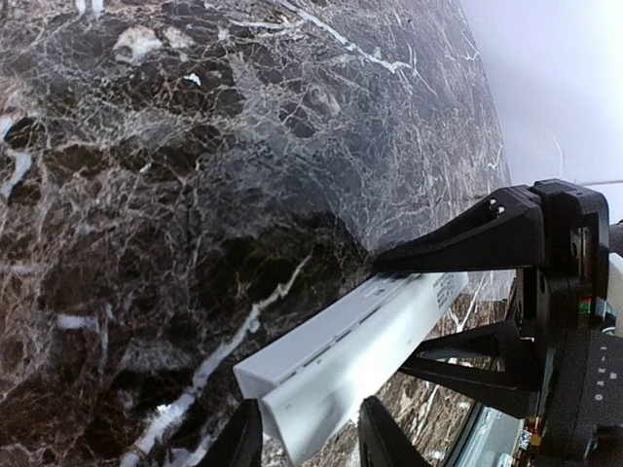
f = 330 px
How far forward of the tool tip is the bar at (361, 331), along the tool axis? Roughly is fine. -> 2 centimetres.
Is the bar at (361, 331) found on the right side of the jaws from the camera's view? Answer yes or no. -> Yes.
